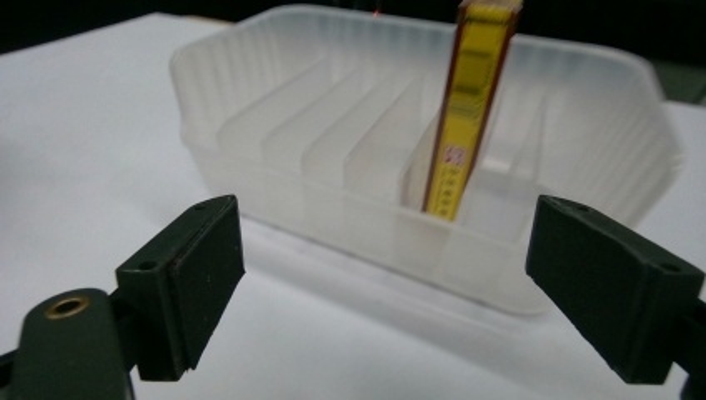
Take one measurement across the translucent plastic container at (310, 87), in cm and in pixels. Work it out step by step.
True size ≈ 22.8 cm
Edges: (181, 123), (659, 195)
Size in pixels = sqrt((659 - 181)^2 + (195 - 123)^2) = 483 px
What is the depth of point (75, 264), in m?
0.200
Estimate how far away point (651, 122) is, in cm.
15.1
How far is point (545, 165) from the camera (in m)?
0.256
